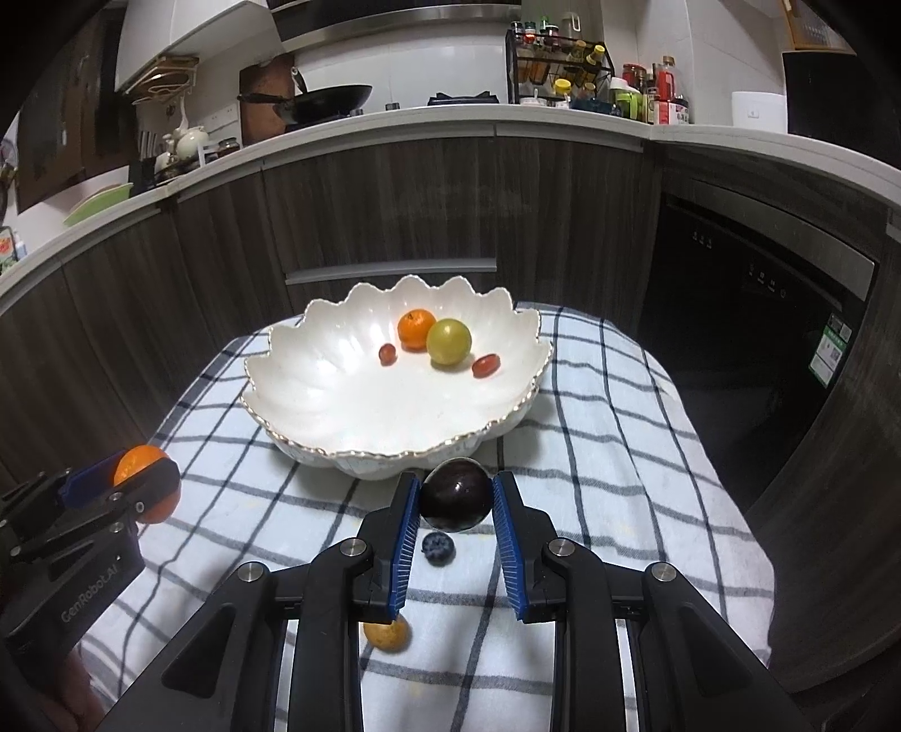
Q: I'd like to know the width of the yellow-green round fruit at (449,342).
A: 46 millimetres or so.
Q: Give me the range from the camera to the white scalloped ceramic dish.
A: I'd say 346 millimetres.
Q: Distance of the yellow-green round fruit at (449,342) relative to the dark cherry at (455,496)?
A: It comes to 252 millimetres.
